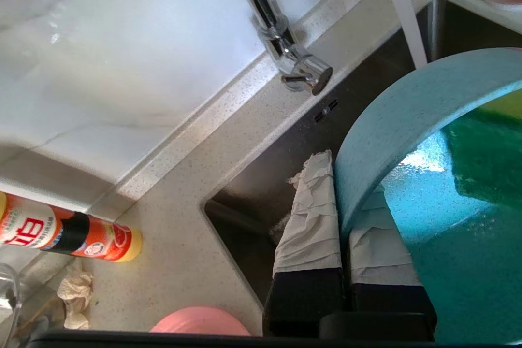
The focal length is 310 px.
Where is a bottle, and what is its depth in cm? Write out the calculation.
Position in the image: (37, 225)
Endpoints: (58, 252), (69, 210)
Apparent span = √((69 - 58)² + (252 - 210)²) = 43 px
Real span ≈ 5.1 cm
Depth = focal length × real span / apparent span = 310 × 5.1 / 43 = 36.8 cm
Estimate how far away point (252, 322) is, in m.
0.383
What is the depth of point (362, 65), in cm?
49.7
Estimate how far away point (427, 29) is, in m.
0.529
